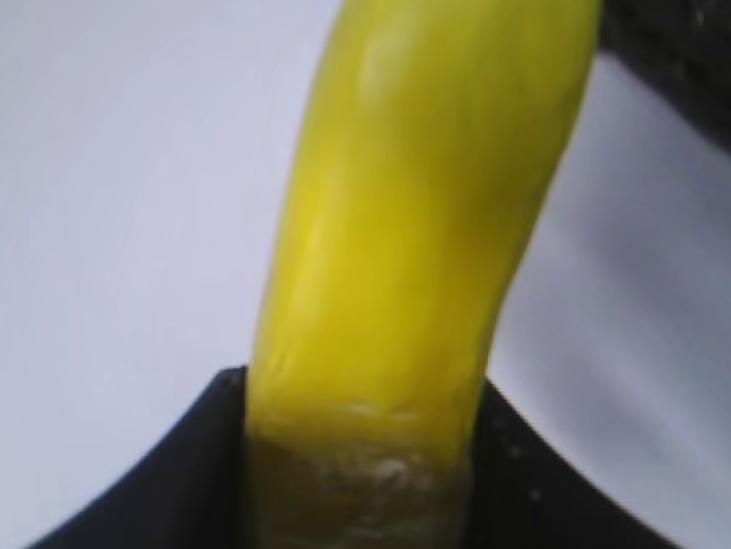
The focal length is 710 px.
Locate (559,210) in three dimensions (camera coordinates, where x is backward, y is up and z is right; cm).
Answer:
(-33.0, 2.9, 8.9)

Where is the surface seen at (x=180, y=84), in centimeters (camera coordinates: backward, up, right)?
(-42.1, 11.5, -11.2)

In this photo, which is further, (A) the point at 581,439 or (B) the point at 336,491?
(A) the point at 581,439

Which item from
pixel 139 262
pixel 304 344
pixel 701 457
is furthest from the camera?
pixel 139 262

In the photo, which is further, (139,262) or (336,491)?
(139,262)

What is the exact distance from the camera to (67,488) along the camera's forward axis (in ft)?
1.42

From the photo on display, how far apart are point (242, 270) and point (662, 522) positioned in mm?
236

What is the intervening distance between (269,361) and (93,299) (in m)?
0.38

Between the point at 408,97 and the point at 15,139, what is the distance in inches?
18.45

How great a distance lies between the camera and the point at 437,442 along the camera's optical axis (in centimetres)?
9.1

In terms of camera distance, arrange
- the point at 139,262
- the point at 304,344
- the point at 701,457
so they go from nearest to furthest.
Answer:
1. the point at 304,344
2. the point at 701,457
3. the point at 139,262

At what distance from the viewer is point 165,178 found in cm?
42.0

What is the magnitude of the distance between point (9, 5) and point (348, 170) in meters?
0.51

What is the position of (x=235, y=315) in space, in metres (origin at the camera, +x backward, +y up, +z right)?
(-0.396, -0.023, -0.073)

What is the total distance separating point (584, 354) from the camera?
0.33 m

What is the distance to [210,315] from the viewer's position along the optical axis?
15.84 inches

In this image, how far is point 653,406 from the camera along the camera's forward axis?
31.4 centimetres

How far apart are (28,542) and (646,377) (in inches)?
14.61

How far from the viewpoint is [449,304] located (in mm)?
87

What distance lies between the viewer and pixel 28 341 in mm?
453

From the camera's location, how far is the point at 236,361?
0.40 m

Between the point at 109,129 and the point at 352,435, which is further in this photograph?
the point at 109,129
